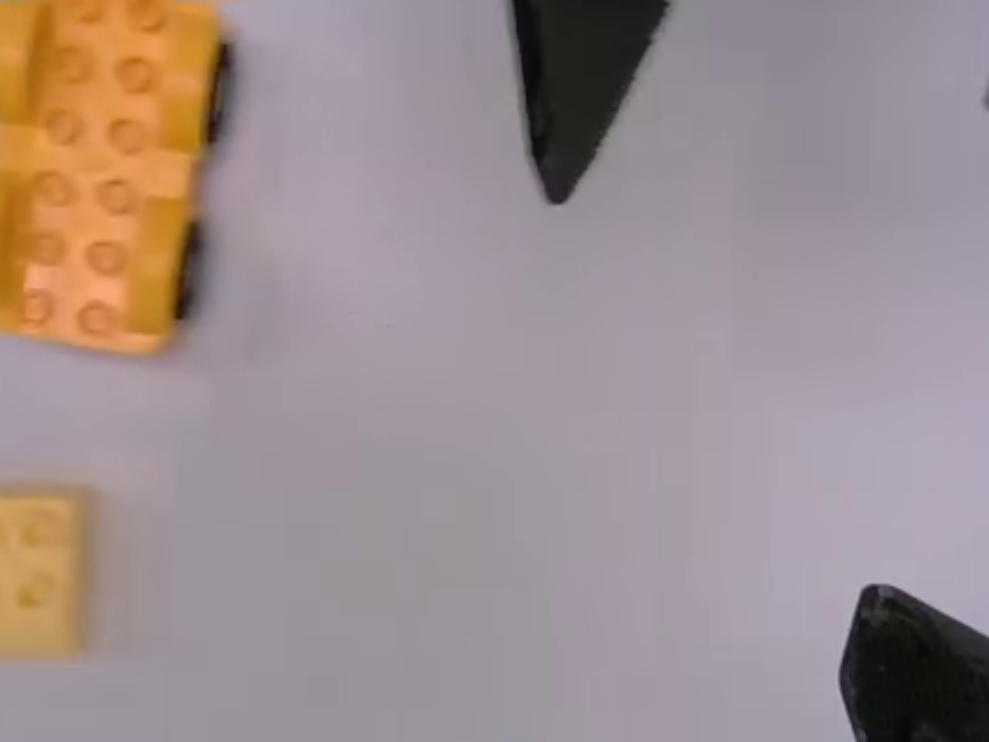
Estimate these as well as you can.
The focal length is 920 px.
From the lens, the separate yellow block at (15, 557) is about 9 inches away.
The separate yellow block at (15, 557) is positioned to the gripper's left.
